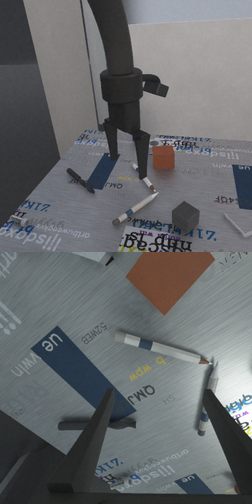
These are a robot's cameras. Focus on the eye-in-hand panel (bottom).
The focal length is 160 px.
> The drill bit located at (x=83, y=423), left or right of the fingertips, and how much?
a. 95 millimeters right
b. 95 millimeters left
b.
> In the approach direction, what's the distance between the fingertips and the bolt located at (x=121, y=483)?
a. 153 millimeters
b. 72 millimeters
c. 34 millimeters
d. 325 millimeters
c.
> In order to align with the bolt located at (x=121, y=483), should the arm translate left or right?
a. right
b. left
b.
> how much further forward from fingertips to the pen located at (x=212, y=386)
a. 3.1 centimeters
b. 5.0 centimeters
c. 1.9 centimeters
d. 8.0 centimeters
a.
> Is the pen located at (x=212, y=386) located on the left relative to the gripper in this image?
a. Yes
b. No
b.
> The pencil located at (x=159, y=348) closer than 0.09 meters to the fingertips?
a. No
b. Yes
b.
